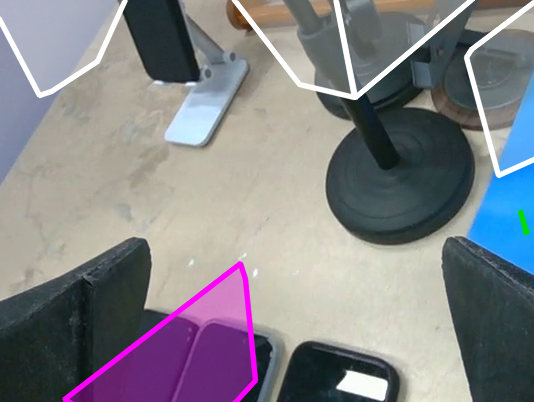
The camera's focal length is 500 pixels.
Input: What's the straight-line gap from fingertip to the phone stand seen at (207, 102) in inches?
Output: 15.9 inches from the fingertips.
